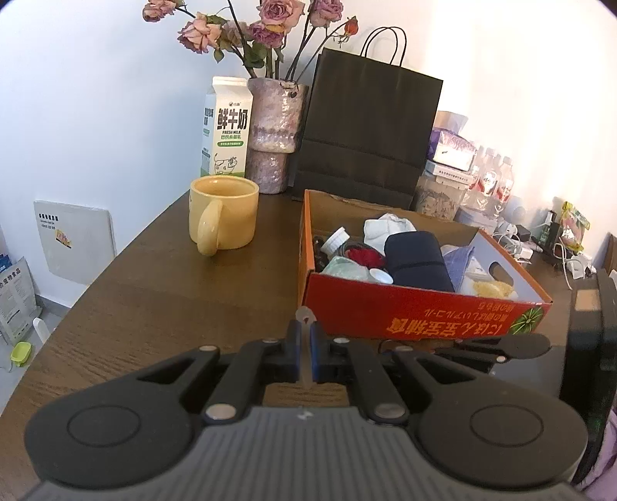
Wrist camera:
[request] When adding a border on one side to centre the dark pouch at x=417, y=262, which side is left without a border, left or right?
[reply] Left.
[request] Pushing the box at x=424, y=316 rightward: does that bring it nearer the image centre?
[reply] No.
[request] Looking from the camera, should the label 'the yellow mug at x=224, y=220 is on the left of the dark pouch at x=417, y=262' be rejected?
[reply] No.
